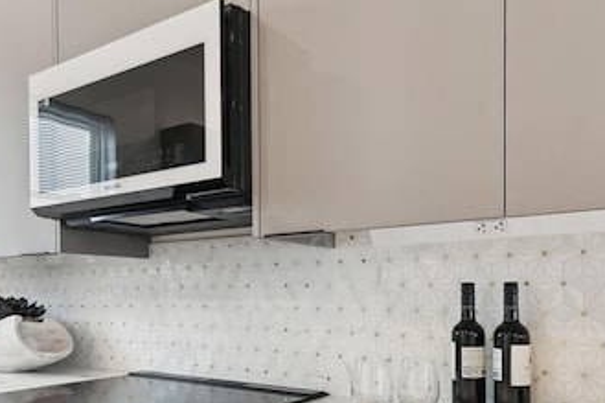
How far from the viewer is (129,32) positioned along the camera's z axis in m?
1.51

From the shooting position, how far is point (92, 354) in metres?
2.02

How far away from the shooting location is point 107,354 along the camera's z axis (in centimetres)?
198

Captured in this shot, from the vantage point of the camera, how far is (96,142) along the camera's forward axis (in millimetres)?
1471

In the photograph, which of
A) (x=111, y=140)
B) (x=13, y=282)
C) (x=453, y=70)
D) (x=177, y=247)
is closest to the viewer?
(x=453, y=70)

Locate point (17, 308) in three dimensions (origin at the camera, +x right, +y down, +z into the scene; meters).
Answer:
(-1.06, 0.41, 2.01)

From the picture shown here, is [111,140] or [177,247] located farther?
[177,247]

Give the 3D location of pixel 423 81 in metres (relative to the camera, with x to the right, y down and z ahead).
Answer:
(0.23, -0.21, 1.00)

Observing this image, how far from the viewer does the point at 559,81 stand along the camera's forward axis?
863 millimetres

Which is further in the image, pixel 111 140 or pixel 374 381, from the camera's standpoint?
pixel 111 140

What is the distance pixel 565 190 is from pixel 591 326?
1.38ft

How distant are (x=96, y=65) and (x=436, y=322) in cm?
111

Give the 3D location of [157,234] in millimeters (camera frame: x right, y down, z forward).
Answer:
(-499, 125, 1864)

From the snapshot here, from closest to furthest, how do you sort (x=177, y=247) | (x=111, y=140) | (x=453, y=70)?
(x=453, y=70)
(x=111, y=140)
(x=177, y=247)

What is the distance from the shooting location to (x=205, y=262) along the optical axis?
1.75 meters

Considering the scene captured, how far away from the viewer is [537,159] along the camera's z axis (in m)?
0.87

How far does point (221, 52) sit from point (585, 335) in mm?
1009

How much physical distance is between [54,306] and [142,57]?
129 cm

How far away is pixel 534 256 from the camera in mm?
1165

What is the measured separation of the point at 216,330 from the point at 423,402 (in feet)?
2.55

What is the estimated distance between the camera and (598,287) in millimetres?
1072

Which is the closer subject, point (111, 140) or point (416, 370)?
point (416, 370)

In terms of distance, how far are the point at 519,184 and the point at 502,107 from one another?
14 centimetres
